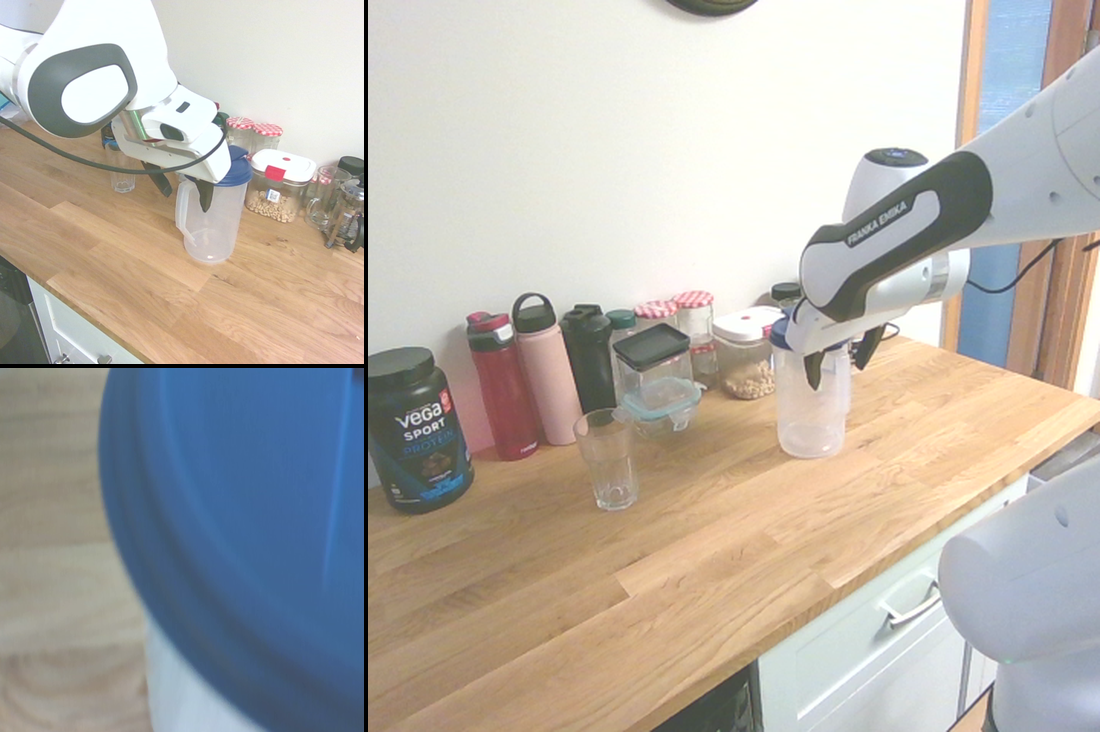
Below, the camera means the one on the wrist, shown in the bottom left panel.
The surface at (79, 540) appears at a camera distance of 35.6 centimeters.
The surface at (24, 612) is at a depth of 33.9 centimeters.
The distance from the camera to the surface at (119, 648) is 33.5 centimeters.
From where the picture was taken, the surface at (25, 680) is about 32.6 centimeters away.
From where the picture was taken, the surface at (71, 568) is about 35.0 centimeters away.
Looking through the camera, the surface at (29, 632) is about 33.6 centimeters away.
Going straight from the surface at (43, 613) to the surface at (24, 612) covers 0.9 centimeters.
